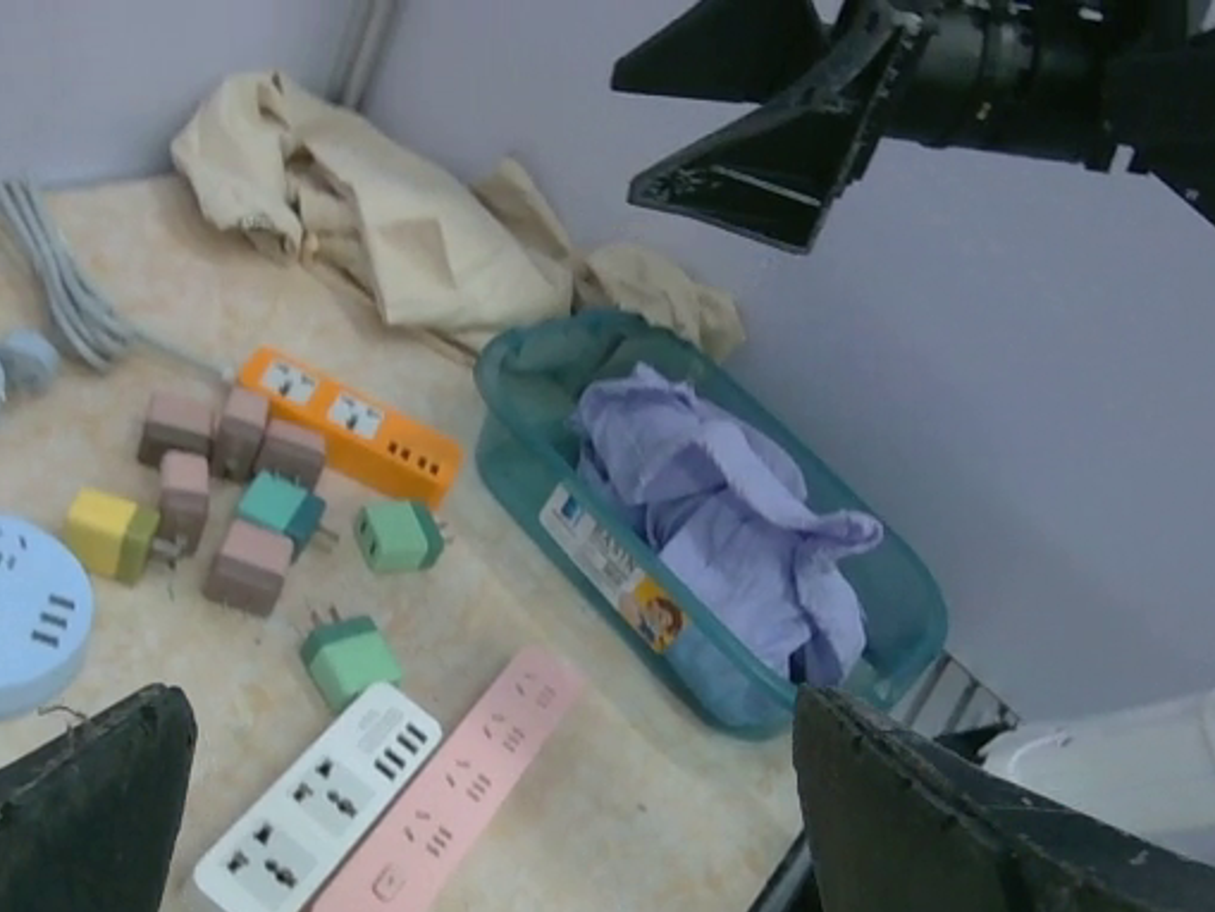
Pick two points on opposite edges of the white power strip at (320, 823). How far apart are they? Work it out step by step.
Actual size ≈ 4.9 cm
Endpoints: (278, 782), (350, 851)
Size in the image = √((350 - 278)² + (851 - 782)²) = 100 px
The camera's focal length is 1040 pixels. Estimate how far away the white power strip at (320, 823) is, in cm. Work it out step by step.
Distance from the camera = focal length × actual size / size in the image = 1040 × 4.9 / 100 = 51.0 cm
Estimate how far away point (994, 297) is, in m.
0.741
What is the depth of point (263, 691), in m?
0.569
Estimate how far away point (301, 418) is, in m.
0.680
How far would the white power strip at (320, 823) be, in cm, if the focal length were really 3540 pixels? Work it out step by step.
Distance from the camera = focal length × actual size / size in the image = 3540 × 4.9 / 100 = 173.5 cm
